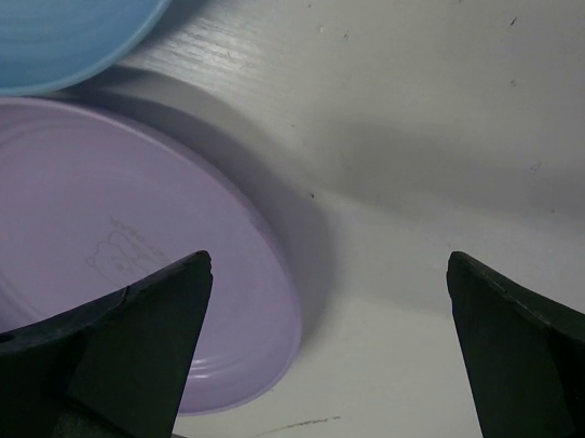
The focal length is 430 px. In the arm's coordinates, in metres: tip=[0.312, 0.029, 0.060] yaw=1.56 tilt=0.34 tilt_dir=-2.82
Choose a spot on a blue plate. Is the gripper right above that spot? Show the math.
Blue plate: at (68, 10)
Going straight down, the gripper lands at: (344, 191)
Gap right in the picture ≈ -0.098 m
Gap up in the picture ≈ 0.075 m
Picture right, in the arm's axes = (cos(yaw), sin(yaw)) = (cos(1.56), sin(1.56)) = (0.011, 1.000)
Picture up, in the arm's axes = (-sin(yaw), cos(yaw)) = (-1.000, 0.011)
Move = gap right · picture right + gap up · picture up = -0.098 · (0.011, 1.000) + 0.075 · (-1.000, 0.011) = (-0.076, -0.097) m
New position = tip + move = (0.312, 0.029) + (-0.076, -0.097) = (0.236, -0.068) m
Distance to move = √((-0.076)² + (-0.097)²) = 0.123 m
Lined up (within 0.02 m)? 0.123 ≥ 0.02, so no
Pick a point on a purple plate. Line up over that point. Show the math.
Purple plate: at (99, 201)
Going straight down, the gripper lands at: (344, 191)
Gap right in the picture ≈ -0.118 m
Gap up in the picture ≈ -0.010 m
Picture right, in the arm's axes = (cos(yaw), sin(yaw)) = (cos(1.56), sin(1.56)) = (0.011, 1.000)
Picture up, in the arm's axes = (-sin(yaw), cos(yaw)) = (-1.000, 0.011)
Move = gap right · picture right + gap up · picture up = -0.118 · (0.011, 1.000) + (-0.010) · (-1.000, 0.011) = (0.009, -0.118) m
New position = tip + move = (0.312, 0.029) + (0.009, -0.118) = (0.321, -0.089) m
Distance to move = √(0.009² + (-0.118)²) = 0.118 m
Lined up already (within 0.02 m)? 0.118 ≥ 0.02, so no
